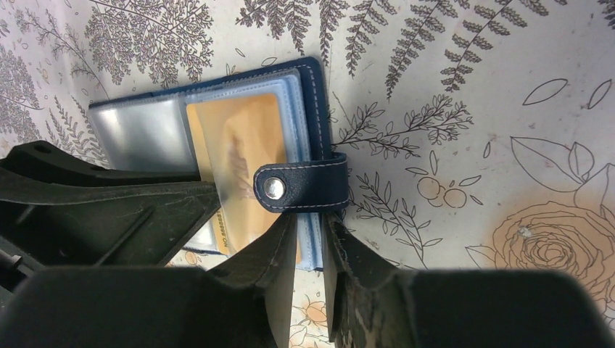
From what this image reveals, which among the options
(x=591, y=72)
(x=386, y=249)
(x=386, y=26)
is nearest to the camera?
(x=591, y=72)

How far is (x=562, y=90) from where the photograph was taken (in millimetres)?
97

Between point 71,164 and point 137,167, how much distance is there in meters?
0.03

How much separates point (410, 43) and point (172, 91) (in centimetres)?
13.6

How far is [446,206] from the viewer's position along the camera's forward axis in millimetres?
125

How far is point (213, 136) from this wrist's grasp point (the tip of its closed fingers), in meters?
0.06

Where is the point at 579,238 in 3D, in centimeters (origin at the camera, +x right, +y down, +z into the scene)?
(9.1, 2.1, 10.6)

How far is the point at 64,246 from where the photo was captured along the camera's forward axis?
15.2 cm

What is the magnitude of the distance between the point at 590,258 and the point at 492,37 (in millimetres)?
82

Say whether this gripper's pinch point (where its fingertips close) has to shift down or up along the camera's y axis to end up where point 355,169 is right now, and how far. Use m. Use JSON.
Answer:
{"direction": "up", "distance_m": 0.022}

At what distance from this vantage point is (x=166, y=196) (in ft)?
0.51

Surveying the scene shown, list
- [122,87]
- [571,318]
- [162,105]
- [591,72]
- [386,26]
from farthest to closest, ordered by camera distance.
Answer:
[122,87]
[162,105]
[386,26]
[591,72]
[571,318]

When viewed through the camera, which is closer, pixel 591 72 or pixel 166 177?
pixel 591 72

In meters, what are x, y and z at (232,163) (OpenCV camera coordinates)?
(-0.039, -0.007, 0.159)

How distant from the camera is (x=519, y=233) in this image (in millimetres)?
114

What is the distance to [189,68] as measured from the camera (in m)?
0.17

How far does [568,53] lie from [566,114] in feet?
0.06

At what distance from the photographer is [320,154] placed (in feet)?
0.46

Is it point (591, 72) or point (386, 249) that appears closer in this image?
point (591, 72)

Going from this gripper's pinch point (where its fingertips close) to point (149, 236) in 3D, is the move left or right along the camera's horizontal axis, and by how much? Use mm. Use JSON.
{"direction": "left", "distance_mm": 81}

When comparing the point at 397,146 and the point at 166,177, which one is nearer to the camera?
the point at 397,146

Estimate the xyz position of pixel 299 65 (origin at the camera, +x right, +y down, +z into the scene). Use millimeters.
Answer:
(-5, -49, 136)

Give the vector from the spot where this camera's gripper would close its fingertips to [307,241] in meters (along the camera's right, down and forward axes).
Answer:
(0.000, 0.013, 0.004)

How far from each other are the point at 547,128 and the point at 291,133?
0.09m

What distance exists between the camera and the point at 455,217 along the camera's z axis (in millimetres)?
124

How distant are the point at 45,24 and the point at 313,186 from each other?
259 mm

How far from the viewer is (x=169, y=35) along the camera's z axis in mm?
175
